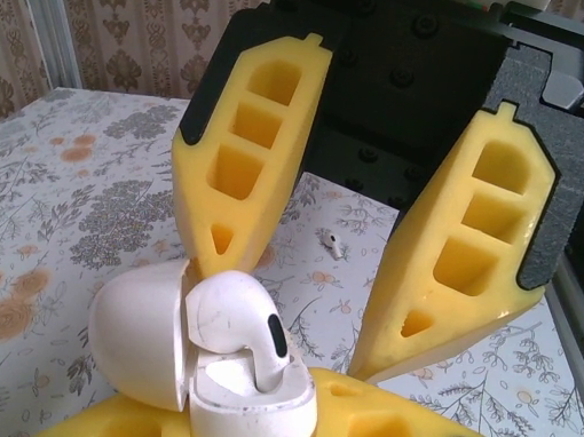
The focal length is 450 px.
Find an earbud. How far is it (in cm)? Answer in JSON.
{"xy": [233, 315], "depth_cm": 7.7}
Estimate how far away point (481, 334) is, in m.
0.090
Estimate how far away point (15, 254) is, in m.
0.428
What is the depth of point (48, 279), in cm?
40.0
